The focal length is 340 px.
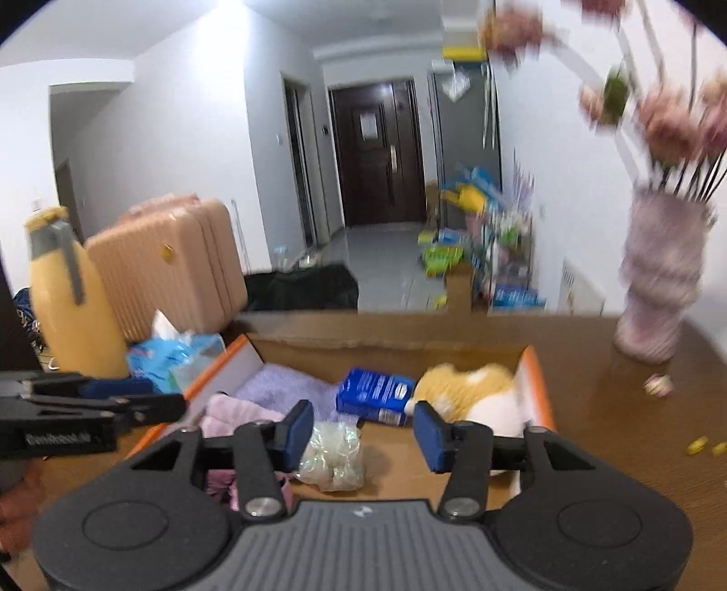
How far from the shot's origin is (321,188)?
3930 mm

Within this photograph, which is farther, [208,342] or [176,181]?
[176,181]

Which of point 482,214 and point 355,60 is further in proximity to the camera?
point 355,60

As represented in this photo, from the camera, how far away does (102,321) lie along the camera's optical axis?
0.414m

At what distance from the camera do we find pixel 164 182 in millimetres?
2555

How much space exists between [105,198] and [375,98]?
3.592 m

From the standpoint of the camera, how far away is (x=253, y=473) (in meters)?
0.067

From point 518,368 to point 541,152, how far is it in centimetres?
157.9

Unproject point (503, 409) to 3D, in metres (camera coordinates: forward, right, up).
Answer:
(0.260, 0.115, -0.068)

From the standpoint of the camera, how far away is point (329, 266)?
45.29 inches

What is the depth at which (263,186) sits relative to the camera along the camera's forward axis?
2.598m

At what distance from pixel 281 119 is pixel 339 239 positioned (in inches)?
72.11

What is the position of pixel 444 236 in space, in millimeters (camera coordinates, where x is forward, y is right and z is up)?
(2732, 668, 779)

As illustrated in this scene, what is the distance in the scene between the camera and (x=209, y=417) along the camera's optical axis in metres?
0.291

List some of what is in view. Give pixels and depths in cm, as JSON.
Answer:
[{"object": "cardboard box", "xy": [386, 350], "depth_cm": 35.9}, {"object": "blue packet", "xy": [374, 395], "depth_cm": 33.9}]

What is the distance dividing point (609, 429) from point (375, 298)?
2286mm

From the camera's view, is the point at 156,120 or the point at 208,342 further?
the point at 156,120

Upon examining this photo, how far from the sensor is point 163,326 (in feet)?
1.371
